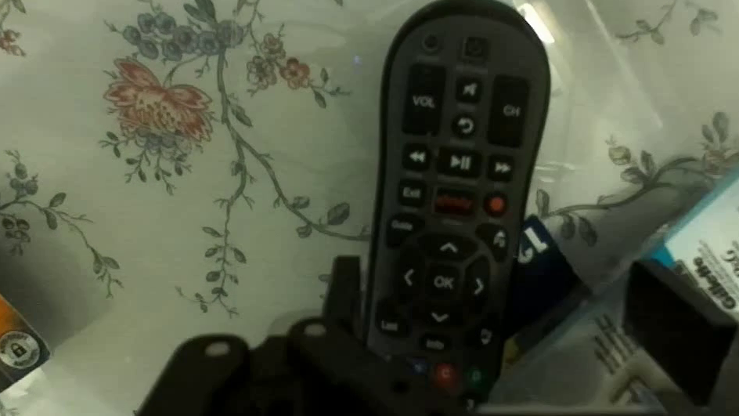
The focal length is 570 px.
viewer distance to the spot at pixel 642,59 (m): 0.190
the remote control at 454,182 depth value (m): 0.175
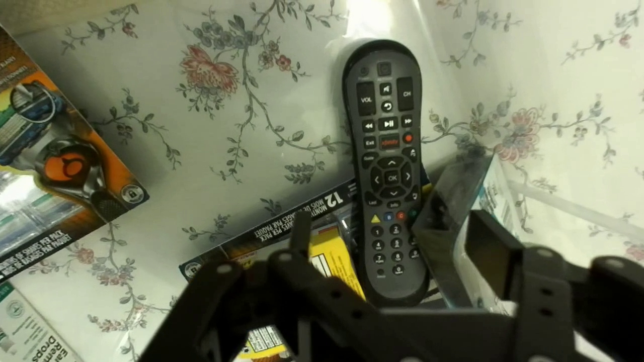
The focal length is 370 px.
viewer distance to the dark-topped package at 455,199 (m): 0.240
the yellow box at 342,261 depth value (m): 0.257
